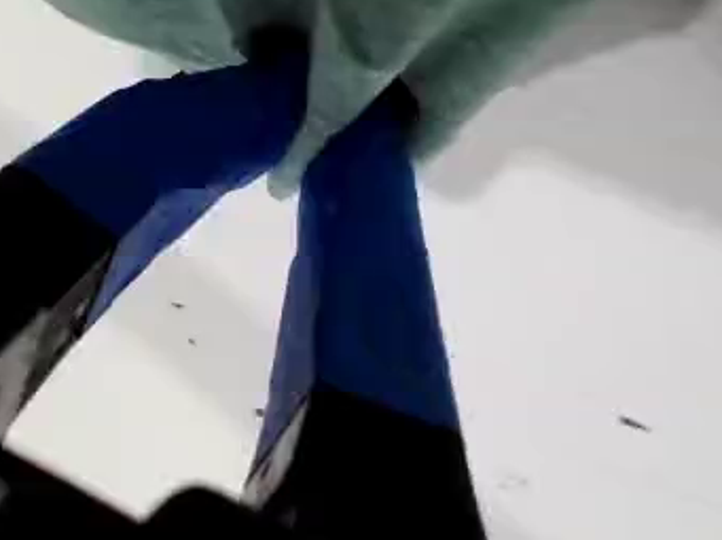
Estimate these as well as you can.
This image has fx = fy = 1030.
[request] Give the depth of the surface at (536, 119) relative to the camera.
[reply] About 5.0 in.
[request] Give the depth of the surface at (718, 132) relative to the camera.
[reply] About 4.6 in.
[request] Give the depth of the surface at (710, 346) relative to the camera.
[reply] About 5.5 in.
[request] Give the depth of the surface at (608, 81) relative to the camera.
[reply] About 4.7 in.
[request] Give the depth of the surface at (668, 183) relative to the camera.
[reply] About 4.9 in.
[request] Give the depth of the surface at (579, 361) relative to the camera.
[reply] About 6.1 in.
